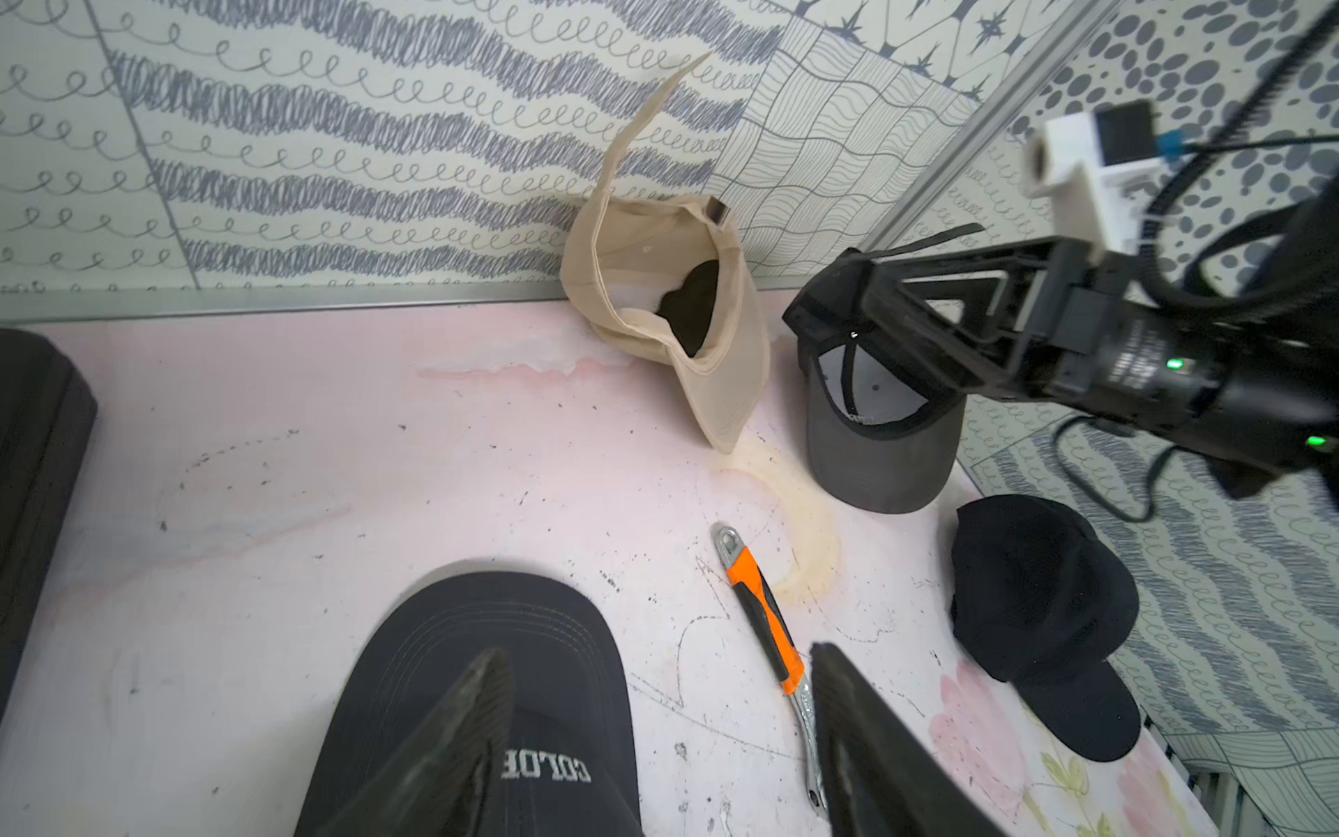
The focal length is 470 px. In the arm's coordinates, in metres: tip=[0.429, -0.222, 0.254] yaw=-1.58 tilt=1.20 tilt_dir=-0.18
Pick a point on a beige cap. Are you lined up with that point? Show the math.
Beige cap: at (634, 251)
Going straight down, the gripper lands at: (491, 768)
Error right in the image ~ 0.041 m
Error up in the image ~ 0.383 m
Image right, in the arm's axes = (cos(yaw), sin(yaw)) = (cos(-1.58), sin(-1.58)) = (-0.009, -1.000)
Image up, in the arm's axes = (-sin(yaw), cos(yaw)) = (1.000, -0.009)
Move = error right * image right + error up * image up = 0.041 * (-0.009, -1.000) + 0.383 * (1.000, -0.009) = (0.383, -0.044) m
Goal = tip + move = (0.429, -0.222) + (0.383, -0.044) = (0.812, -0.266) m
Distance to move = sqrt(0.383**2 + (-0.044)**2) = 0.386 m
Lined up (within 0.02 m)? 0.386 >= 0.02, so no
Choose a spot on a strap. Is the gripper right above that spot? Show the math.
Strap: at (653, 106)
Going straight down, the gripper lands at: (491, 768)
Error right in the image ~ 0.010 m
Error up in the image ~ 0.382 m
Image right, in the arm's axes = (cos(yaw), sin(yaw)) = (cos(-1.58), sin(-1.58)) = (-0.009, -1.000)
Image up, in the arm's axes = (-sin(yaw), cos(yaw)) = (1.000, -0.009)
Move = error right * image right + error up * image up = 0.010 * (-0.009, -1.000) + 0.382 * (1.000, -0.009) = (0.382, -0.013) m
Goal = tip + move = (0.429, -0.222) + (0.382, -0.013) = (0.811, -0.235) m
Distance to move = sqrt(0.382**2 + (-0.013)**2) = 0.382 m
Lined up (within 0.02 m)? 0.382 >= 0.02, so no
